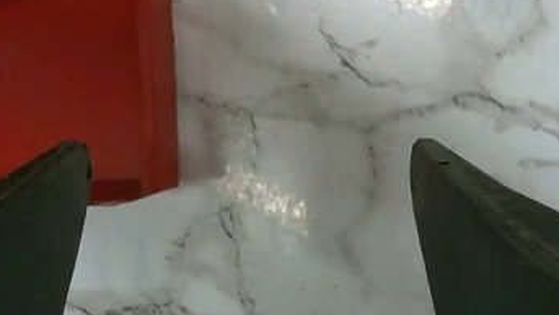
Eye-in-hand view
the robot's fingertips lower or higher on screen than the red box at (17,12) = Lower.
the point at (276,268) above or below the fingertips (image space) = Below.
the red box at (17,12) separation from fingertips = 15.4 centimeters.
